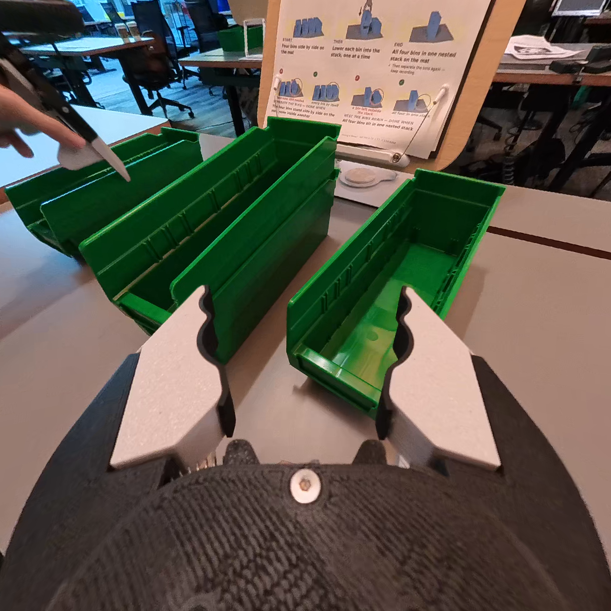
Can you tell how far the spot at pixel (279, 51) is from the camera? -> 0.405 metres
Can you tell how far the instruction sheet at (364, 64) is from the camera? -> 0.358 metres
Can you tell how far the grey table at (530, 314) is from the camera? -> 0.305 metres
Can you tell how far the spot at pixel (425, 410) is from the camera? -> 0.068 metres
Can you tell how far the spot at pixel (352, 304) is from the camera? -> 0.319 metres
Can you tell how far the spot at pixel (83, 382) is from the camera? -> 0.281 metres
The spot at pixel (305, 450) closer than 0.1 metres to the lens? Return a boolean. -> false
